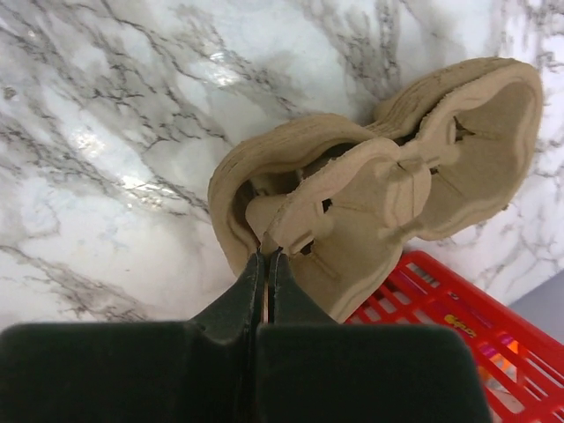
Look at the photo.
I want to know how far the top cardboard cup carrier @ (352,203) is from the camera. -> 0.190 meters
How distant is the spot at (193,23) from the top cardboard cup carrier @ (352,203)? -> 0.135 meters
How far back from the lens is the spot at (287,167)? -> 0.184 meters
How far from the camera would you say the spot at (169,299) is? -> 0.285 meters
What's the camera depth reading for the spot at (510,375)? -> 0.222 meters
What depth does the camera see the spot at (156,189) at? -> 0.236 meters
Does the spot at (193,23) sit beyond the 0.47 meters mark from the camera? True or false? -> False
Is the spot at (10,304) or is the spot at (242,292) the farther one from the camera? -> The spot at (10,304)
